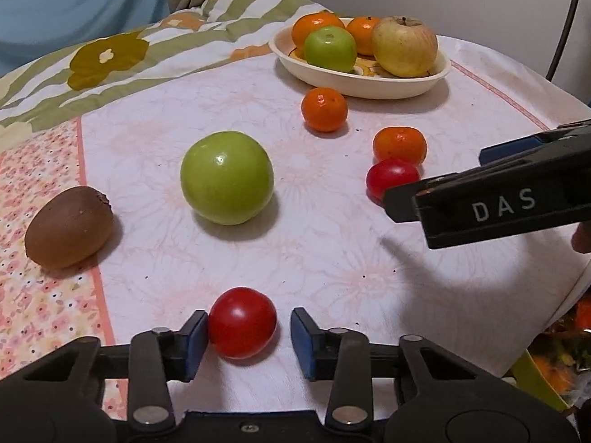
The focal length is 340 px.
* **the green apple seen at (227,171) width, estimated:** 52 mm
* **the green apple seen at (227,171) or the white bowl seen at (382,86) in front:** the green apple
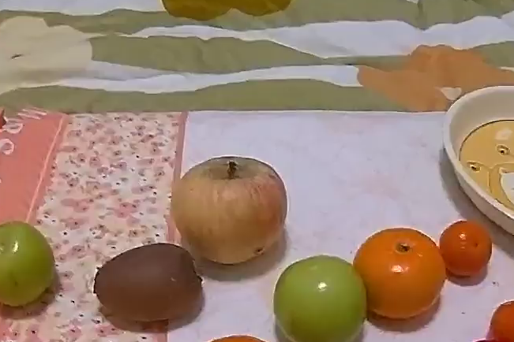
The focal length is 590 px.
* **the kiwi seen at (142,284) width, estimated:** 65 mm
